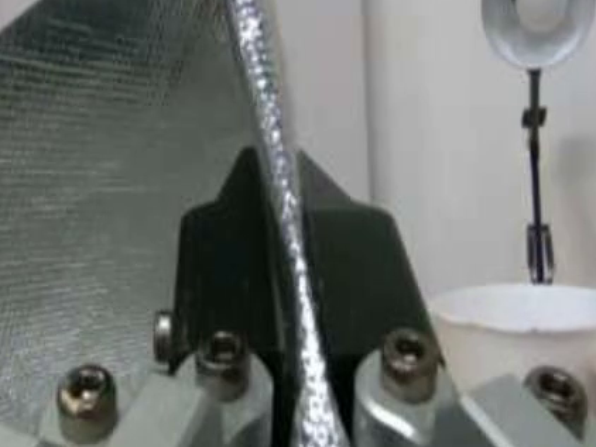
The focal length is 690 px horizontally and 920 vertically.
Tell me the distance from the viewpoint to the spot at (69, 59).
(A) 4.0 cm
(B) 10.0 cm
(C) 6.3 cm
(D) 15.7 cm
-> D
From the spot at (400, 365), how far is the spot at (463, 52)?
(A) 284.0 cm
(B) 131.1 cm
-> B
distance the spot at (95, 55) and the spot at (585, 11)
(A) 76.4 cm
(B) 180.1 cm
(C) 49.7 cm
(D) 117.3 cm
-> A
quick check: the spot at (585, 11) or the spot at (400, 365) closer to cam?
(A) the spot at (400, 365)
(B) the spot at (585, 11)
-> A
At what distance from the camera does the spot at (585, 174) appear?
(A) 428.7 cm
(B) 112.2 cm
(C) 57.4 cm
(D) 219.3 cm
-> B
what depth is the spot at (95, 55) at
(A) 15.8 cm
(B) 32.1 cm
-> A
